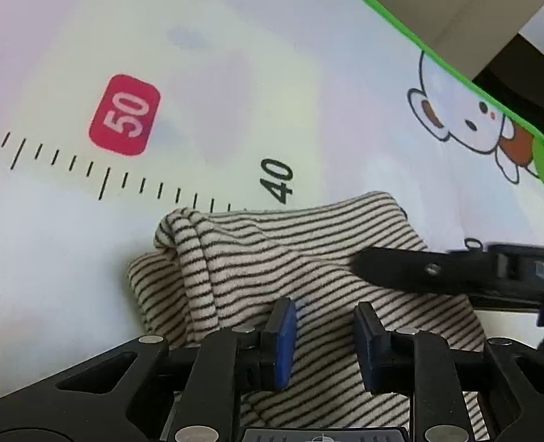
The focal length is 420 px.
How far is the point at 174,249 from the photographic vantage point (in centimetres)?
15.8

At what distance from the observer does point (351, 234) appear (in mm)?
174

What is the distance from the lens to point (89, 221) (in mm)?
193

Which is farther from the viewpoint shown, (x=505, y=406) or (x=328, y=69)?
(x=328, y=69)

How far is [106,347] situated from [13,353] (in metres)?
0.042

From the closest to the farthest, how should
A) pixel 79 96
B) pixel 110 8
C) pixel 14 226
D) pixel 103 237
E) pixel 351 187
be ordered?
pixel 14 226
pixel 103 237
pixel 79 96
pixel 110 8
pixel 351 187

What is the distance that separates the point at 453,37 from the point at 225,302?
1.757 ft

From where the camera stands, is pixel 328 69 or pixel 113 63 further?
pixel 328 69

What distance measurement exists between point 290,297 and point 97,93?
6.66 inches

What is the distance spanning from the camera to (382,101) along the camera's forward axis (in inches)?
15.12

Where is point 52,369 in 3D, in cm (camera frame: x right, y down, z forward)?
(-9.2, 6.1, 15.0)

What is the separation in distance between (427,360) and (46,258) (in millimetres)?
164

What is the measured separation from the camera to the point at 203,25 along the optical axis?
0.953 feet

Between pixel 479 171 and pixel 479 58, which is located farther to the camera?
pixel 479 58

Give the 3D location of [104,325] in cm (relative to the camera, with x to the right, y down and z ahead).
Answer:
(-7.5, 4.6, 17.3)

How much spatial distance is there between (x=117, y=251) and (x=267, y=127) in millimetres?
142

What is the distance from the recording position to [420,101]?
0.426m

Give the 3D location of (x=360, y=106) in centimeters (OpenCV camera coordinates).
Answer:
(7.7, -10.1, 35.9)

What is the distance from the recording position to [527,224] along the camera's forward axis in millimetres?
438

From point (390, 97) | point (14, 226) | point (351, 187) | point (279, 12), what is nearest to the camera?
point (14, 226)

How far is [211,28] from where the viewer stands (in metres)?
0.294

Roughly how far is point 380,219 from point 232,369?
0.399ft

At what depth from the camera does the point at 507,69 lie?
2.770 feet
